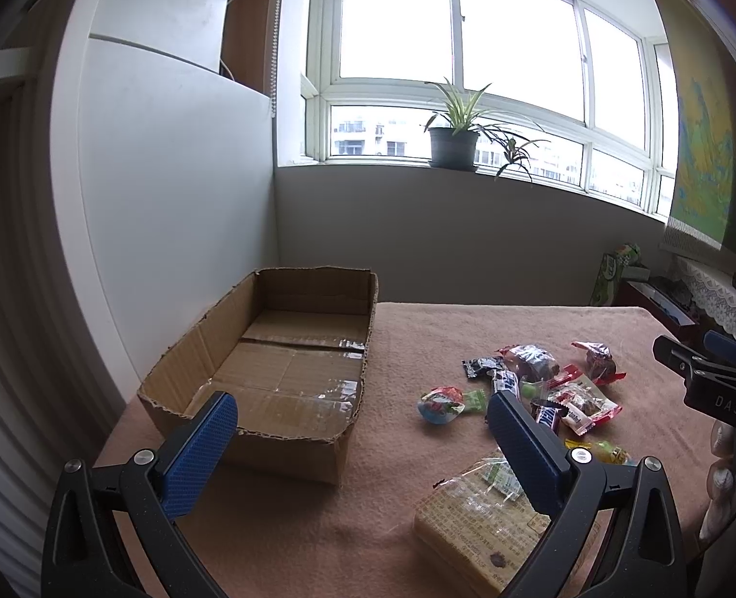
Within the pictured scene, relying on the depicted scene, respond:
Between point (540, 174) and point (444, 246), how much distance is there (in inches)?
45.13

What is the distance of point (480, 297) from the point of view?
89.4 centimetres

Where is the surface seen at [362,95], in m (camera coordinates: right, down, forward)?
(-0.024, -1.010, 1.226)

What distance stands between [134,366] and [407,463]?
0.973ft

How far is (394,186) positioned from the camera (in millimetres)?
750

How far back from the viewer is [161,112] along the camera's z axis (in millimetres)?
247

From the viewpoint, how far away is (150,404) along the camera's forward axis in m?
0.157

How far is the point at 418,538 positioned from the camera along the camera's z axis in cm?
14.2

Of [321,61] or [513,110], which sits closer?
[321,61]

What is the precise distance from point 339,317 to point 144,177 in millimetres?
306

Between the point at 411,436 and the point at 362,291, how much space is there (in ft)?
0.657

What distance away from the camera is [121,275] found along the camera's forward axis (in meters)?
0.231

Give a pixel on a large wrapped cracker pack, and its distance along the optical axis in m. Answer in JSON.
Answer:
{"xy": [485, 522], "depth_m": 0.123}

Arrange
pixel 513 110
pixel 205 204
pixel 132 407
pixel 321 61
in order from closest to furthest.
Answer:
pixel 132 407, pixel 205 204, pixel 321 61, pixel 513 110

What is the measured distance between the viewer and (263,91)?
0.594 metres

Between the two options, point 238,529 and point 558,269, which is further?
point 558,269

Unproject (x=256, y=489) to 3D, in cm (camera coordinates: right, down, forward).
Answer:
(-7.9, 13.5, 16.9)

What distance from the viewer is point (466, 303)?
90.2cm
